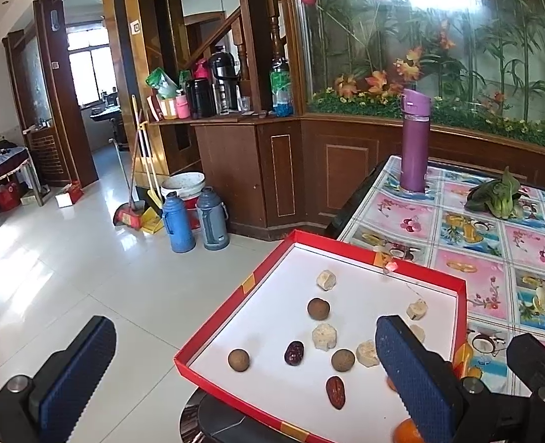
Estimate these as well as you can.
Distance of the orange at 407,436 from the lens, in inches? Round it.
Maybe 8 inches.

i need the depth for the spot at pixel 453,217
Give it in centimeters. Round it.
Its depth is about 54 centimeters.

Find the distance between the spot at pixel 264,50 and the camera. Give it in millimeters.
1537 millimeters from the camera.

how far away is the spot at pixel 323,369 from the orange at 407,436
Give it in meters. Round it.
They're about 0.11 meters apart.

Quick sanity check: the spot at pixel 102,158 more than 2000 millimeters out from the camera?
Yep.

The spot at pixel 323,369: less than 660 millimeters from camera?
Yep.

